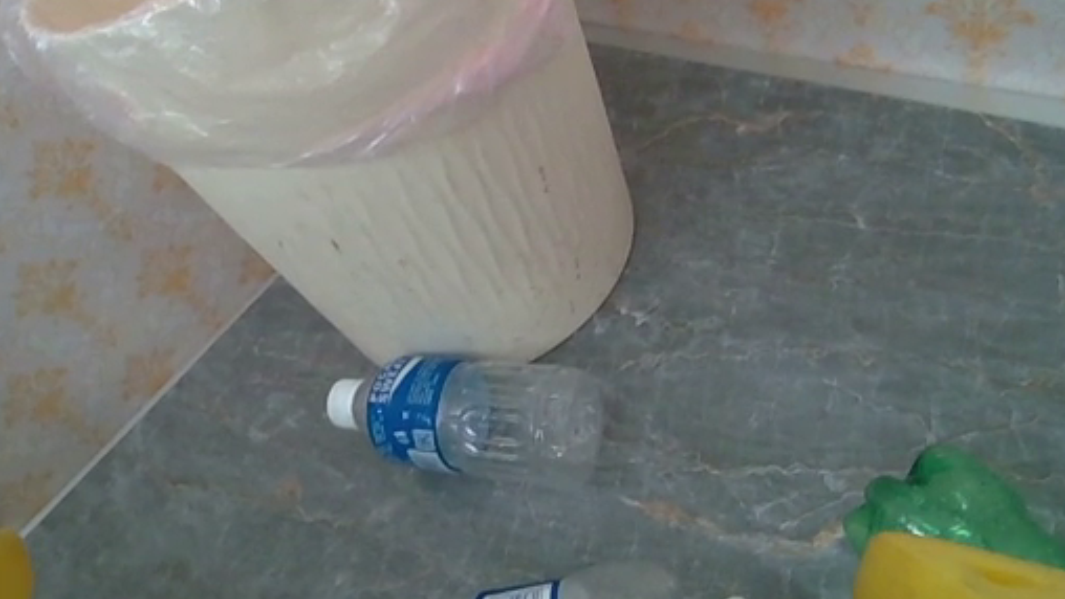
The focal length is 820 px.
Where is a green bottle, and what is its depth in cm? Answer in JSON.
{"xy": [952, 499], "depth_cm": 30.7}
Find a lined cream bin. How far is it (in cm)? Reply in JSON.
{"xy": [311, 7], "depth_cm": 30.9}
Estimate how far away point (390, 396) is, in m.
0.452
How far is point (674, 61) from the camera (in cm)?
63.6
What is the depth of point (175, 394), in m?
0.633
